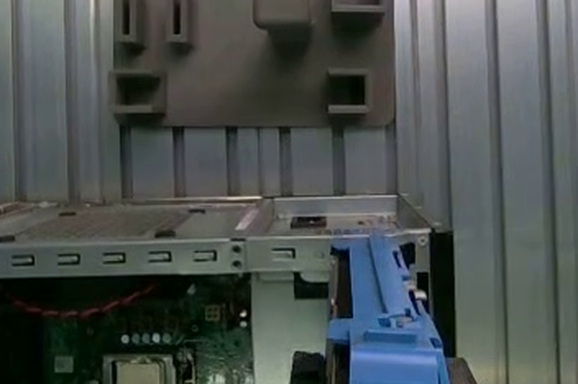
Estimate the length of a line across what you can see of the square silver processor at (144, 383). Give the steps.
True span ≈ 5.0 cm
Opposite edges: (104, 383), (174, 383)
Span in pixels = 174 - 104 = 70 px
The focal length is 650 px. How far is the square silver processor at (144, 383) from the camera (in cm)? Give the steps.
Depth = focal length * true span / span in pixels = 650 * 5.0 / 70 = 46.4 cm
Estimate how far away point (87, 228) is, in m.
0.35
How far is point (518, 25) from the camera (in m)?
0.50
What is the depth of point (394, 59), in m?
0.49
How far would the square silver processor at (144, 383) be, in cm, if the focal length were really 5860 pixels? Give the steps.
Depth = focal length * true span / span in pixels = 5860 * 5.0 / 70 = 418.6 cm
